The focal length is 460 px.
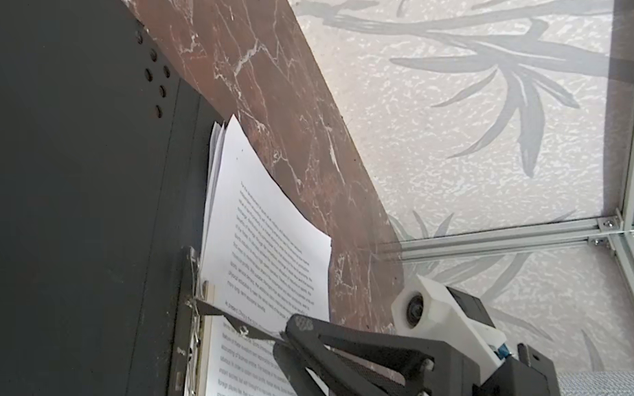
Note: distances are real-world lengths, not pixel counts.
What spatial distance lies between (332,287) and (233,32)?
285mm

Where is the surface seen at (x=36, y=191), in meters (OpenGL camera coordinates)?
(-0.116, 0.002, -0.171)

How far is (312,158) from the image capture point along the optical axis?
1.819 ft

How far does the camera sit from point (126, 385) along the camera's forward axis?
0.21 meters

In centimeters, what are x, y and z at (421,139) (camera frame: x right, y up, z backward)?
(16.2, 9.4, -82.6)

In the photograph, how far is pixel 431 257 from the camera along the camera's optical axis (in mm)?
1057

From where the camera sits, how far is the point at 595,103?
30.43 inches

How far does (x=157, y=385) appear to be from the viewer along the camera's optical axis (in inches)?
9.05

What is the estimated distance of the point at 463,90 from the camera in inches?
29.39

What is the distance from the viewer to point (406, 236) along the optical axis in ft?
3.48

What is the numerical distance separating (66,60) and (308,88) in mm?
402

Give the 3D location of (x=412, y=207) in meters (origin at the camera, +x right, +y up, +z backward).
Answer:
(0.173, -0.014, -0.975)

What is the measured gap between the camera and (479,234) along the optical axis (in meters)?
1.04

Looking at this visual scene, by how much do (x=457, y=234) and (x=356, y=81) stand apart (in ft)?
1.51

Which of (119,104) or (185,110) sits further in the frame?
(185,110)

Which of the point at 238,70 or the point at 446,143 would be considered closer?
the point at 238,70

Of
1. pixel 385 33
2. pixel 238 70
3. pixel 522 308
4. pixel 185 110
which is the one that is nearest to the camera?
pixel 185 110

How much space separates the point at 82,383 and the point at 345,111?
636mm

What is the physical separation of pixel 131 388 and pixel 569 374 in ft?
2.79

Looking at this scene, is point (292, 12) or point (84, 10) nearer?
point (84, 10)

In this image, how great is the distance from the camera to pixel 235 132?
0.33 m

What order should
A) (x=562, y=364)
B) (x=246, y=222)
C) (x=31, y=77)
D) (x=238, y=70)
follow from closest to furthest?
(x=31, y=77), (x=246, y=222), (x=238, y=70), (x=562, y=364)

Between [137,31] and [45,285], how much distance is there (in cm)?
15.2
